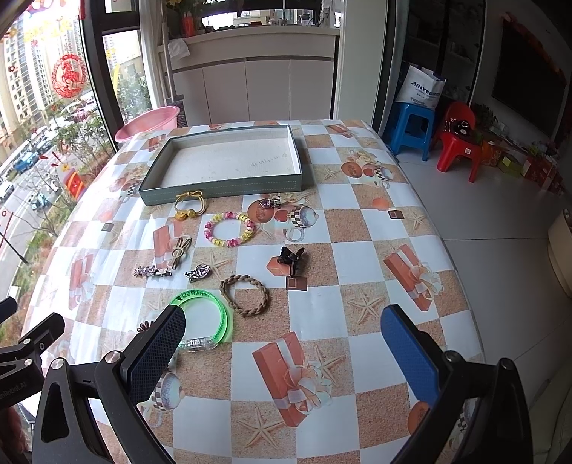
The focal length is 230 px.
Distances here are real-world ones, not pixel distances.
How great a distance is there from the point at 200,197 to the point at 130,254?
14.8cm

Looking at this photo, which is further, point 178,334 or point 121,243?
point 121,243

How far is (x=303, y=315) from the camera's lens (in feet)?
0.811

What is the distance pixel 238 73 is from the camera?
122.8cm

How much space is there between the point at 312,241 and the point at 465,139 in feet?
5.830

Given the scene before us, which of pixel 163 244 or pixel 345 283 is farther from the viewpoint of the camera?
pixel 163 244

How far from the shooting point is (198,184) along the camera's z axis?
1.141 feet

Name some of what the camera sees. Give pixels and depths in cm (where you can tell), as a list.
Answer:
- small silver charm (199,272): 27.7 cm
- pastel beaded bracelet (229,229)
- braided brown bracelet (245,294)
- shallow grey-green tray (220,189): 36.4 cm
- green bangle (205,321)
- blue stool (410,129): 148.2 cm

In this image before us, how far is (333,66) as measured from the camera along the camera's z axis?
1.203 meters

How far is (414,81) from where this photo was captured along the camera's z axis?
1.129 m

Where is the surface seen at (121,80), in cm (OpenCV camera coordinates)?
(-101.3, -96.7, 93.7)

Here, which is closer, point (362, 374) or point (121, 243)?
point (362, 374)

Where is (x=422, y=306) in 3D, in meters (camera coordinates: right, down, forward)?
(0.172, 0.092, 0.244)

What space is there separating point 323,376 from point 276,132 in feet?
1.598

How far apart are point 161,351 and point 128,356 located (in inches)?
0.70

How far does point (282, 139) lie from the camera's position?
1.673 ft

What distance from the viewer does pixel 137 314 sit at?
0.776ft

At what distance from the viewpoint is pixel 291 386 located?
19.3 centimetres
